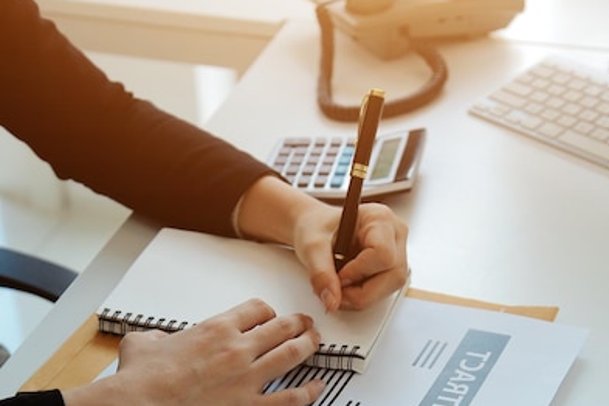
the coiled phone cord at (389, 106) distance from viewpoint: 1.7 metres
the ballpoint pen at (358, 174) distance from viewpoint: 1.4 metres
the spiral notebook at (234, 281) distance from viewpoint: 1.4 metres
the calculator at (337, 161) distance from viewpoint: 1.6 metres
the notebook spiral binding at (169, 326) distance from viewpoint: 1.4 metres
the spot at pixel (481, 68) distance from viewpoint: 1.7 metres
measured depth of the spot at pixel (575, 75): 1.7 metres
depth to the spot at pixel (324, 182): 1.5 metres
